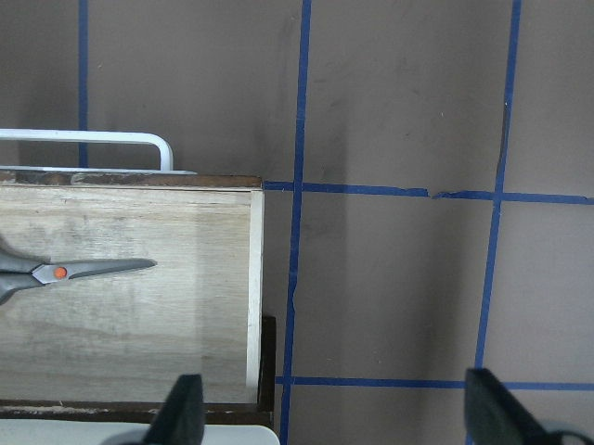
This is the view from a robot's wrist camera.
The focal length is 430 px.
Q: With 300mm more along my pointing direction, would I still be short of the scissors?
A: no
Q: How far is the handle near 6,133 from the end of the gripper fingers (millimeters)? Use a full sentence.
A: Measured at the fingertips, my distance to the handle near 6,133 is 331mm.
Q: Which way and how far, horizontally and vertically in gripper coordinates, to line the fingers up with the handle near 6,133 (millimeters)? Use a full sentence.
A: The in-plane displacement from the gripper axis to the handle near 6,133 amounts to 246mm to the left and 110mm up.
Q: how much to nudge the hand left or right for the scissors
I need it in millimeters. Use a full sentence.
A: In the left-right direction, the scissors are displaced from the claw by 258mm to the left.
